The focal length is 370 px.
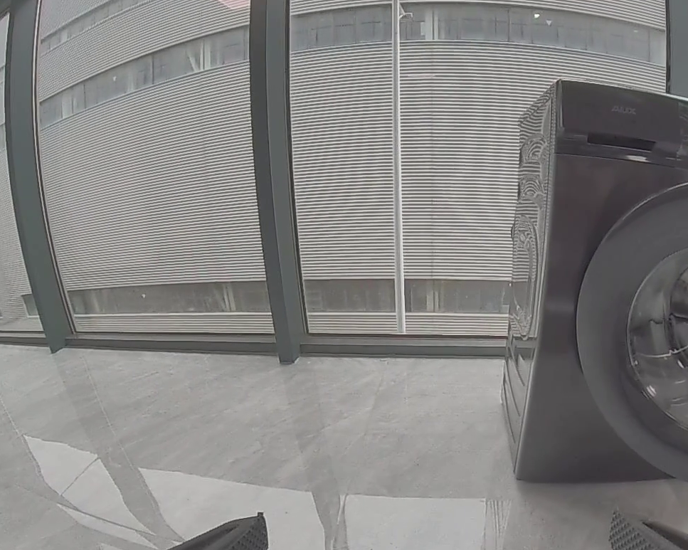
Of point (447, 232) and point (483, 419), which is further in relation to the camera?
point (447, 232)

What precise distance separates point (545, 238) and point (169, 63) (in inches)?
62.65

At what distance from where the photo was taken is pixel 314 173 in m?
1.41

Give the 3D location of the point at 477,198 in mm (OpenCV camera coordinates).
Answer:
(467, -288, 1277)

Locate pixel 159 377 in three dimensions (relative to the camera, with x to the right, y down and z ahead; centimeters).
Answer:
(-77.4, 39.3, 145.1)

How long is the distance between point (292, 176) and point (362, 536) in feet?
3.98

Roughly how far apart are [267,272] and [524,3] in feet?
4.35

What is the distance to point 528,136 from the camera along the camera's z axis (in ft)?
2.40

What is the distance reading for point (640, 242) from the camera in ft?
1.47

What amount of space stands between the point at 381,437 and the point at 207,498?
0.48 meters

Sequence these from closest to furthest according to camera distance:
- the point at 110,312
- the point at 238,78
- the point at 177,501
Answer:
the point at 177,501 → the point at 238,78 → the point at 110,312

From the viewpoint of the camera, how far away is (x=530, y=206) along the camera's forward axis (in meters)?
0.70

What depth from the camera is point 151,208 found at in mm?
1617

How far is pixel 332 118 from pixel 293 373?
94.8 cm

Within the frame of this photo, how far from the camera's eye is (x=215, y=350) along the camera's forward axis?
164.5 cm

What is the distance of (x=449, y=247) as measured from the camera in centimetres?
135.2

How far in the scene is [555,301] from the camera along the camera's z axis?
0.57 m

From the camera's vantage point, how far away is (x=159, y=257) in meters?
1.68

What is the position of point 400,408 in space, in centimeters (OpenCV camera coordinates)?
(16.3, 40.8, 107.5)

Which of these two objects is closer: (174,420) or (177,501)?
(177,501)

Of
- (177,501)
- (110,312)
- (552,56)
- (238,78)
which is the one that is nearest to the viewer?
(177,501)

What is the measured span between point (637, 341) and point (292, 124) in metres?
1.31

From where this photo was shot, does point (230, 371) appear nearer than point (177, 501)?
No
